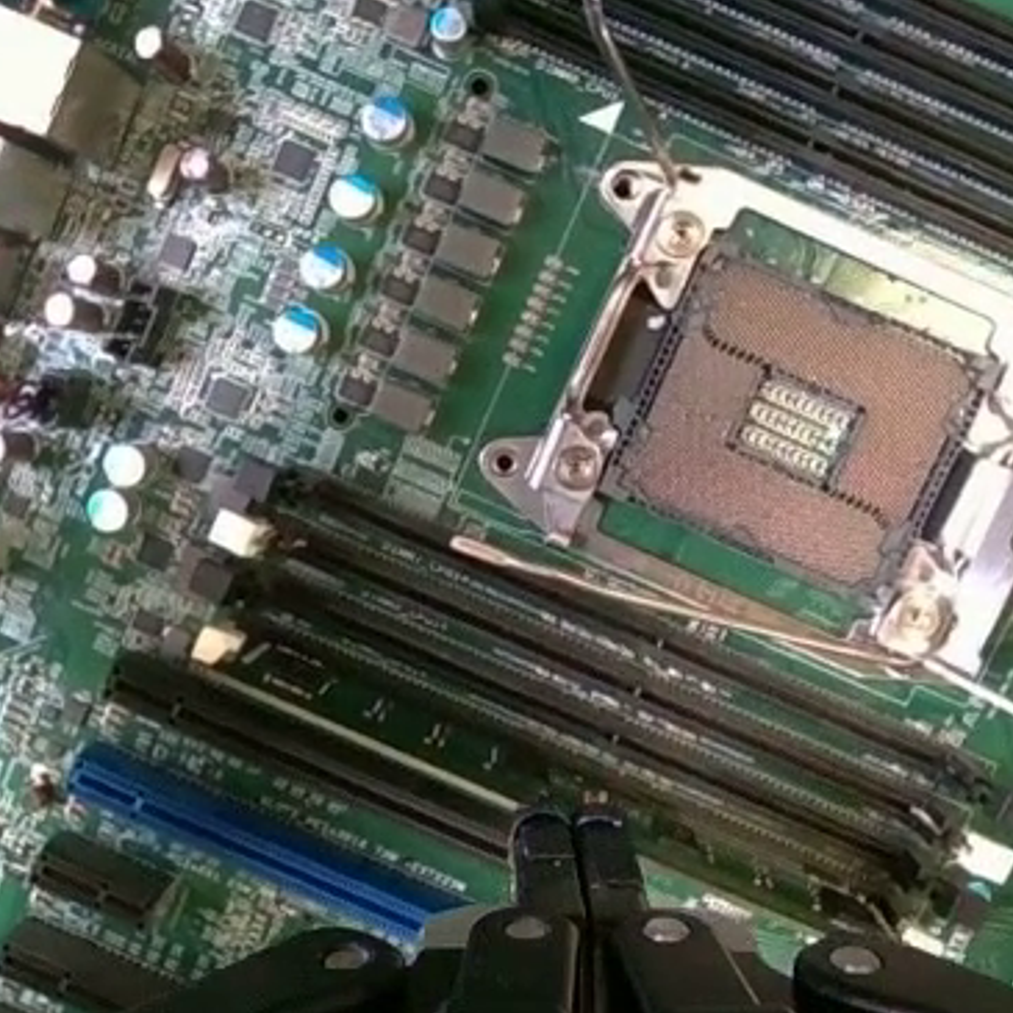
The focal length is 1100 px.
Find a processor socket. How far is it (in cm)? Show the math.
Pixel: (797, 426)
Edges: (653, 365), (942, 487)
Apparent size = sqrt((942 - 653)^2 + (487 - 365)^2) = 314 px
Actual size ≈ 5.9 cm
Distance from the camera = focal length * actual size / apparent size = 1100 * 5.9 / 314 = 20.7 cm
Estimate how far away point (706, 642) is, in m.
0.210
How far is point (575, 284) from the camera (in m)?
0.205
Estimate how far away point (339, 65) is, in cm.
20.3
